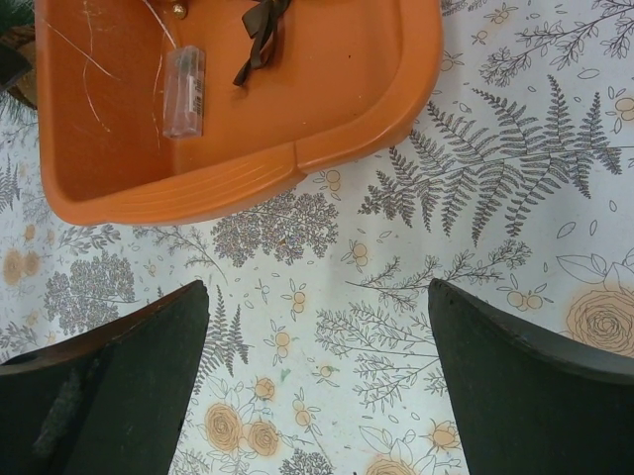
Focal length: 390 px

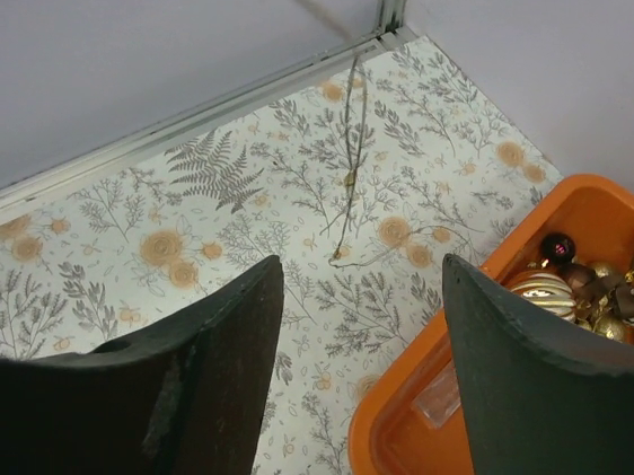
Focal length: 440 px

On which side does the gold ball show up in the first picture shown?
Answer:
left
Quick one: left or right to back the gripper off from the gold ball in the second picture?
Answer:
left
